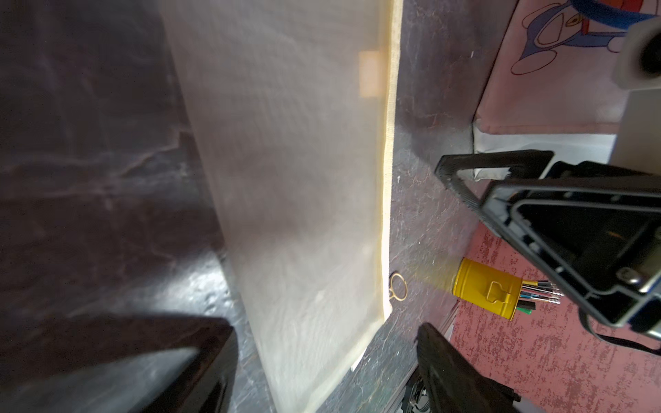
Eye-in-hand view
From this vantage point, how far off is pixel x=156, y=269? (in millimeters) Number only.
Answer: 70
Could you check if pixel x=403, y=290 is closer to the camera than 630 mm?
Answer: Yes.
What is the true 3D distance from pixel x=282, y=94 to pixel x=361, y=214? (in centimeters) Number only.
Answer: 8.6
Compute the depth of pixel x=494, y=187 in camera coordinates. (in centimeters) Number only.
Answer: 11.1
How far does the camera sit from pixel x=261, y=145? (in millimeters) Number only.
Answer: 85
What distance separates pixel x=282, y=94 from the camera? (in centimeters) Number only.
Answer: 8.7
